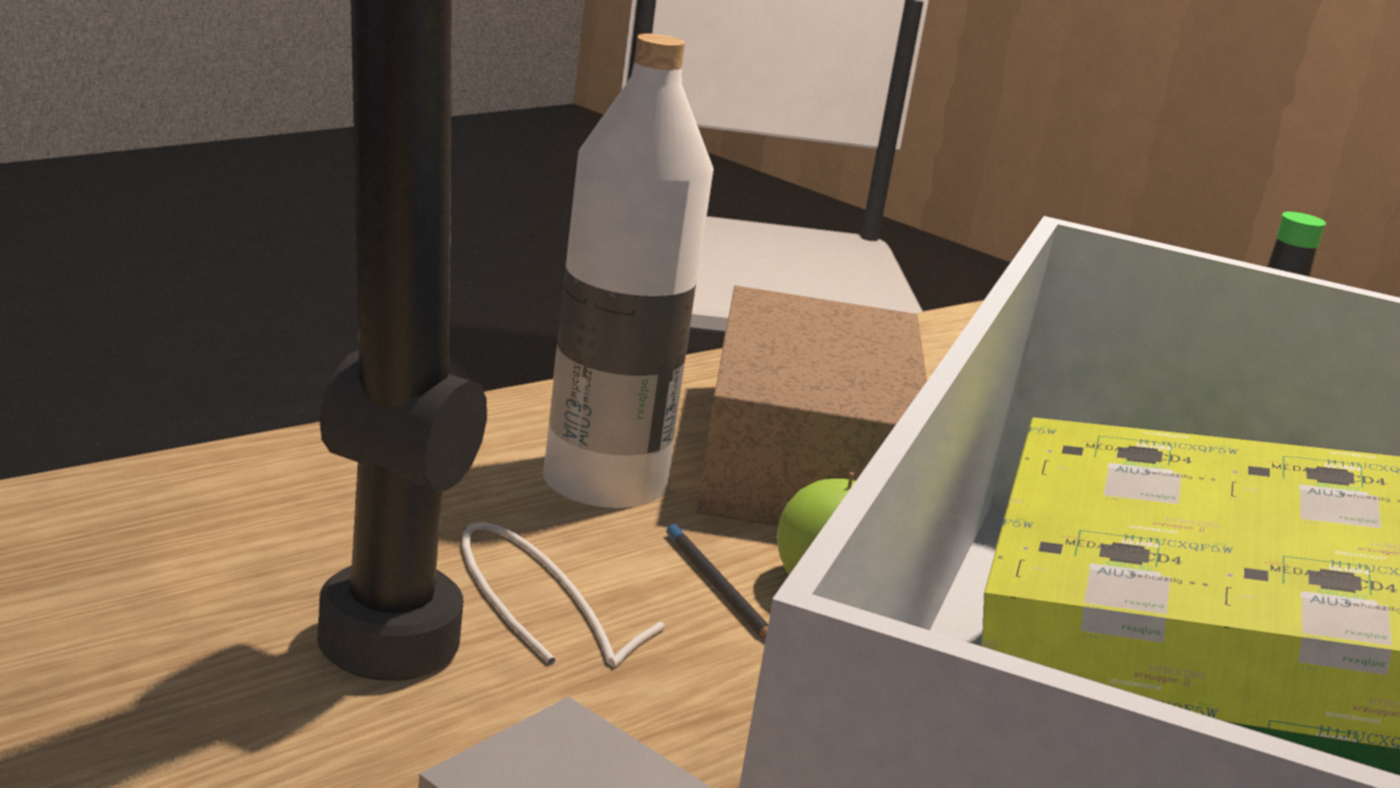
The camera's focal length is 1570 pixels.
### Does the camera see the box @ (803, 397) from a shorter distance than the spot at (451, 426)? Reply YES or NO.
NO

### Estimate depth: the pen @ (718, 580). Reply in plain English.
Looks like 0.988m.

### What's the depth to the bottle @ (629, 289)? Reply in plain English.
Close to 1.012m.

### Is the spot at (680, 617) at less than 2m from the camera? Reply YES or NO.
YES

### Give me the depth of the spot at (1367, 87). Reply in plain English.
Estimated at 3.328m.

